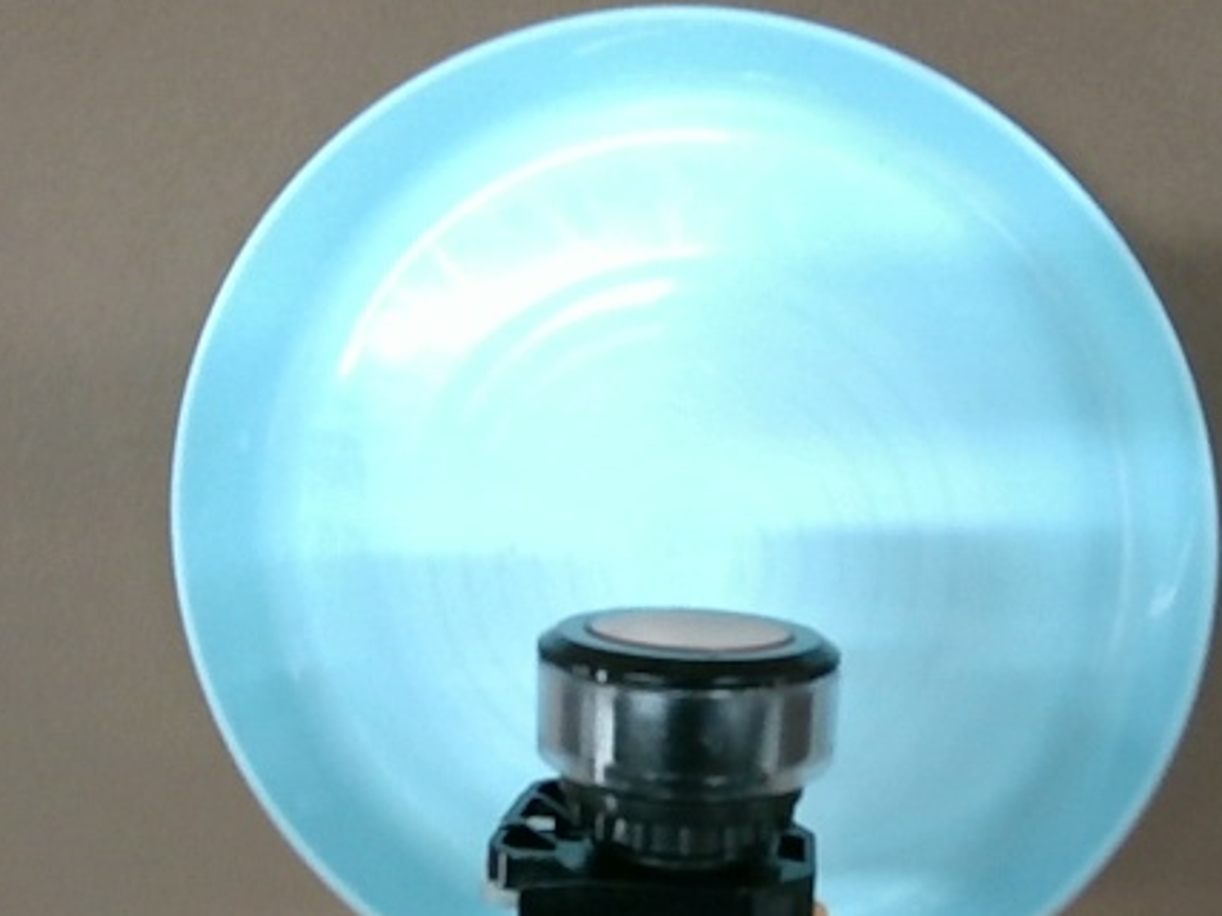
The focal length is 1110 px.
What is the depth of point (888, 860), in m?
0.220
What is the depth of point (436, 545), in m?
0.212
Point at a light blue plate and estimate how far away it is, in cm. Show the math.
Position in the image: (665, 304)
Edges: (176, 467), (1215, 536)
Size in pixels = √((1215 - 176)² + (536 - 467)²) = 1041 px
Real size ≈ 18.3 cm
Depth = focal length × real size / size in pixels = 1110 × 18.3 / 1041 = 19.5 cm
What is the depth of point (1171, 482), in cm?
18.9
